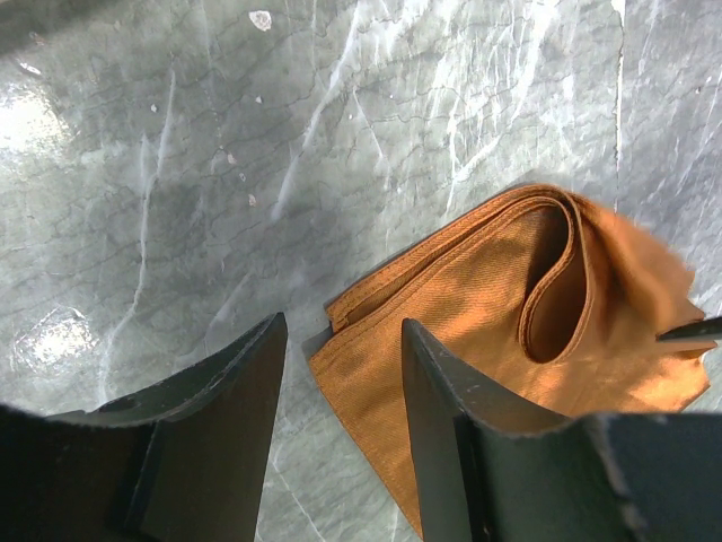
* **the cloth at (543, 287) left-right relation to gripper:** right
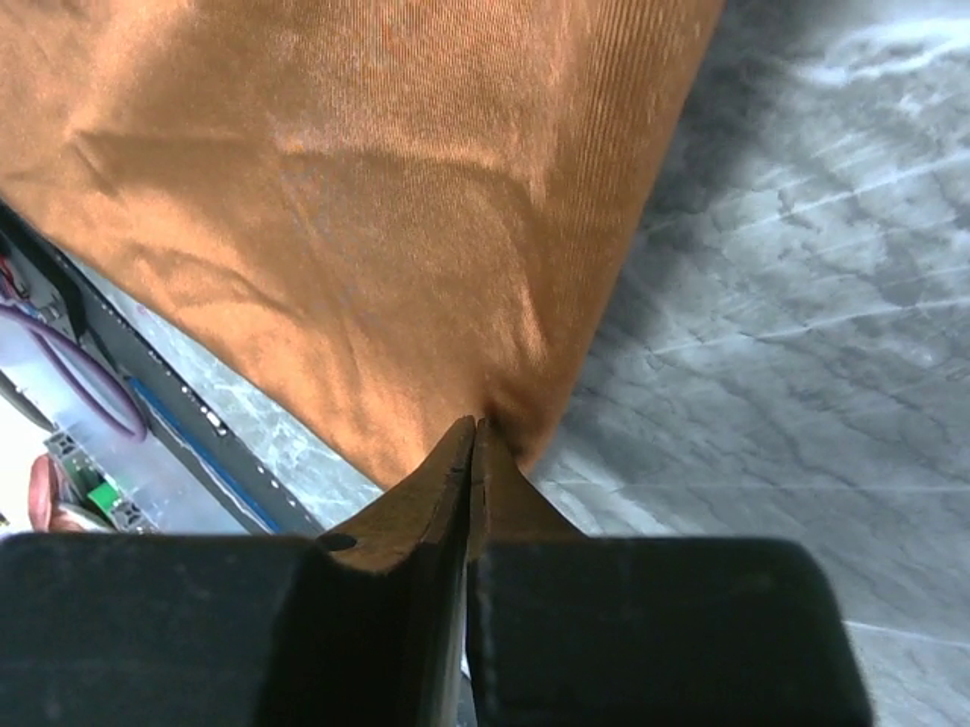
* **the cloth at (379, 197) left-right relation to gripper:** left
